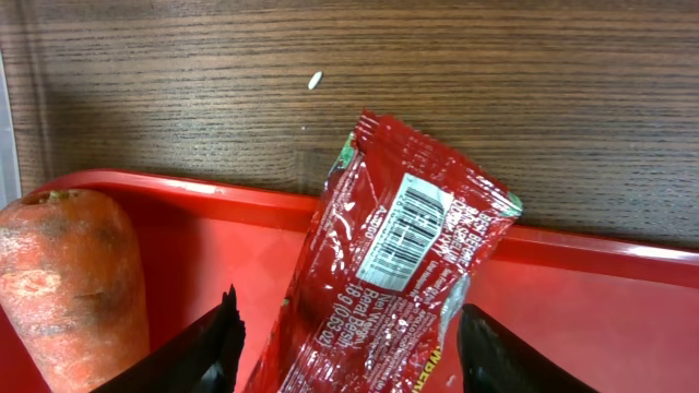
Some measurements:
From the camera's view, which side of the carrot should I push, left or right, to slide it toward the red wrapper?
Left.
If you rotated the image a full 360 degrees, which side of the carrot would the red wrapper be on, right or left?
Right.
